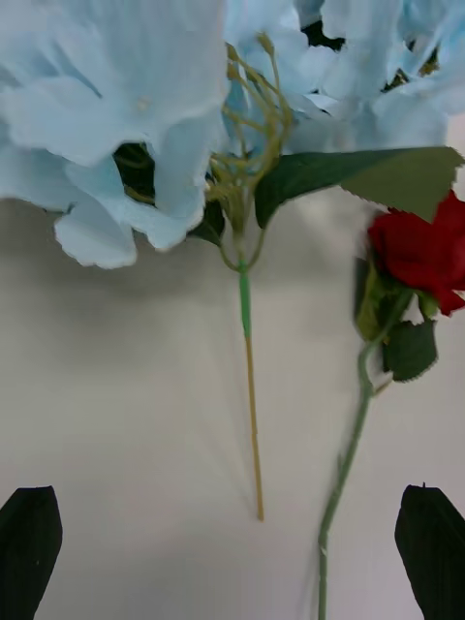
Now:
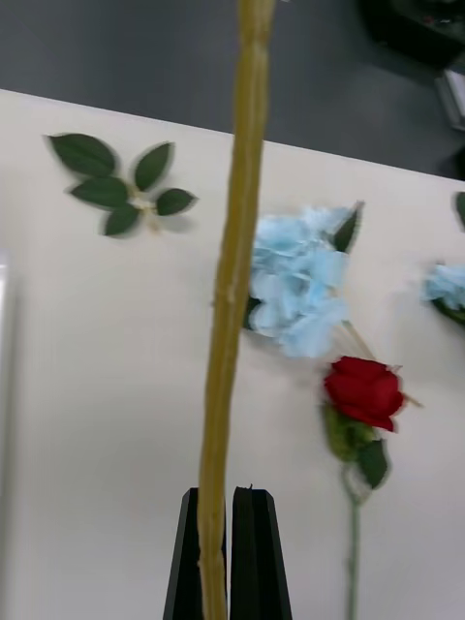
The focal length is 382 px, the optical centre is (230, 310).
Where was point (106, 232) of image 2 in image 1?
out of view
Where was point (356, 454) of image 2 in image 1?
[386, 334]
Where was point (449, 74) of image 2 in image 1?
out of view
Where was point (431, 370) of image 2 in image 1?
out of view
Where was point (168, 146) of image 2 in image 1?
out of view
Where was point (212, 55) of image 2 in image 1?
out of view
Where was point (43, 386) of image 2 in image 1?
out of view
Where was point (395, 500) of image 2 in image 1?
[408, 397]
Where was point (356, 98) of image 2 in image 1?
out of view
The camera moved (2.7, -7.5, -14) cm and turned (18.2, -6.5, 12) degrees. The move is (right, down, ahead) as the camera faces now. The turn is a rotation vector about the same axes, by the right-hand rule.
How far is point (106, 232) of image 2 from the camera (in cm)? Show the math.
Match in image 1: out of view, so can't triangulate
Estimated depth ≈ 37.0 cm
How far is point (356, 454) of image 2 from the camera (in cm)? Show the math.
Match in image 1: (386, 334)
Lens distortion: small
Without the rotation = (386, 334) rotated by (-18.2, 6.5, -12) degrees = (466, 424)
Shift in x = 466 - 356 = 110 px
Pixels from centre = 466 - 230 = 236 px
Depth = (focal length · move right - pixels from centre · move ahead) / shift = (382 · 2.7 - 236 · (-14)) / 110 = (1031.4 - (-3304)) / 110 = 4335.4 / 110 = 39.4 cm
